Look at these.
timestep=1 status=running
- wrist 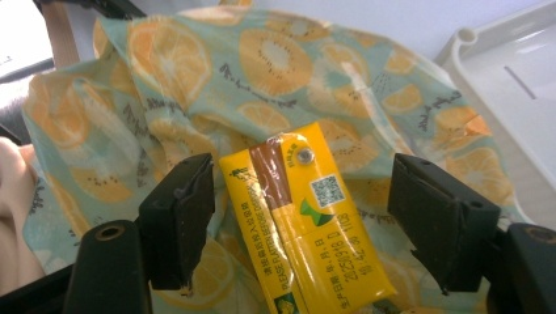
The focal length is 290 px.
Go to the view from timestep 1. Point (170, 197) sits 7.1 centimetres from the camera.
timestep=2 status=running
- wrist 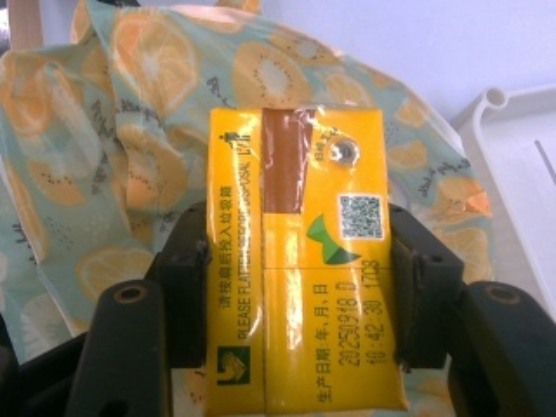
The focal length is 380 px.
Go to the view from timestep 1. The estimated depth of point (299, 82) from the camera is 16.5 centimetres.
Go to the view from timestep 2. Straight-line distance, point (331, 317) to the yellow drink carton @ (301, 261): 1.3 centimetres.
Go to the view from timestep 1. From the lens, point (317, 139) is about 10.3 centimetres away.
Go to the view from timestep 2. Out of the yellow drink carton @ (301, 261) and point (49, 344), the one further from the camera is point (49, 344).
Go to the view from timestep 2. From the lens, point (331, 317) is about 8.0 centimetres away.
